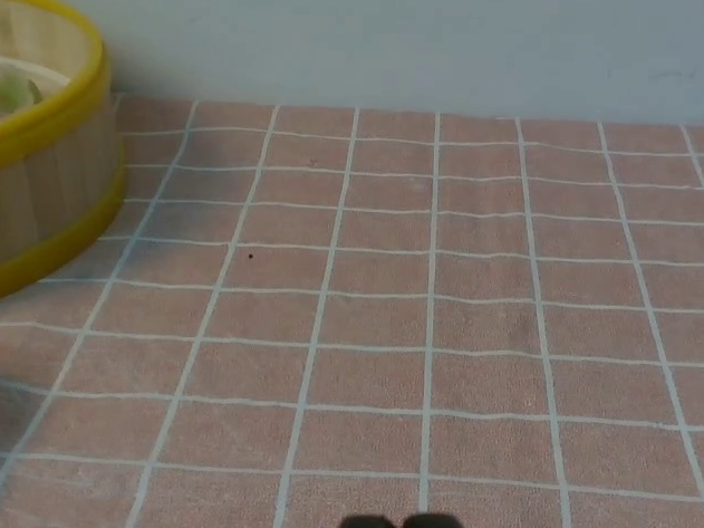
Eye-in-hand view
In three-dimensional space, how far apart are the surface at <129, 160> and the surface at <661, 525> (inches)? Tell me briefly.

Approximately 14.3 inches.

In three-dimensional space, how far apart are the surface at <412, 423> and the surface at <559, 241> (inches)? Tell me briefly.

Approximately 6.6 inches.

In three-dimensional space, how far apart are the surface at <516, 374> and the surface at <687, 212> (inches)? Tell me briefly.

Approximately 7.2 inches.

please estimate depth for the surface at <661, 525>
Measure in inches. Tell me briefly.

Approximately 13.4 inches.

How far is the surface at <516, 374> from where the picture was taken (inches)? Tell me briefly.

I'd say 16.2 inches.

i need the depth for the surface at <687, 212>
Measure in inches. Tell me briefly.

Maybe 21.2 inches.

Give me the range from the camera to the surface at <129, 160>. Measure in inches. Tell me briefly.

That's 22.8 inches.

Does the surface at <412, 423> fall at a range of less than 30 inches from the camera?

yes

